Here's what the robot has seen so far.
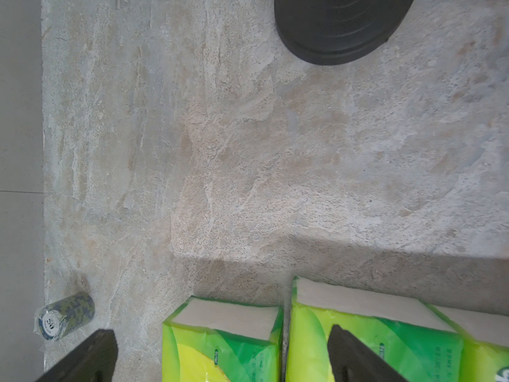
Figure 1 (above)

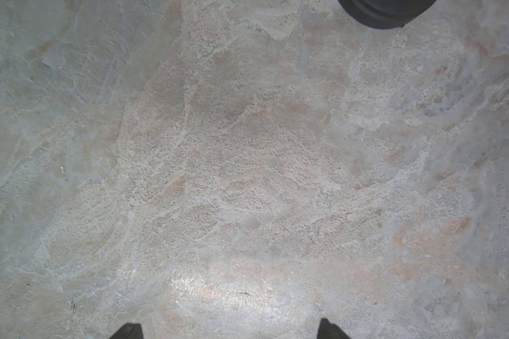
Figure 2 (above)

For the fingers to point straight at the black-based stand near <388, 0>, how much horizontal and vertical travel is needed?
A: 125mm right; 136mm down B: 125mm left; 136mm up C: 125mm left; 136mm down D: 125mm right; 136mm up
D
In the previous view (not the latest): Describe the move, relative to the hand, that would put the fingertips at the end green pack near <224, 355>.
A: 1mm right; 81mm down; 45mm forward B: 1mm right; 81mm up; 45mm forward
A
